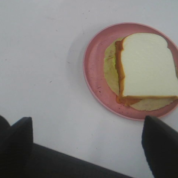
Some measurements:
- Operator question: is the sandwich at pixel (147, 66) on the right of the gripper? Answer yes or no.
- Yes.
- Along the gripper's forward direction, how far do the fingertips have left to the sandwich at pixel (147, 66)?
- Approximately 0.218 m.
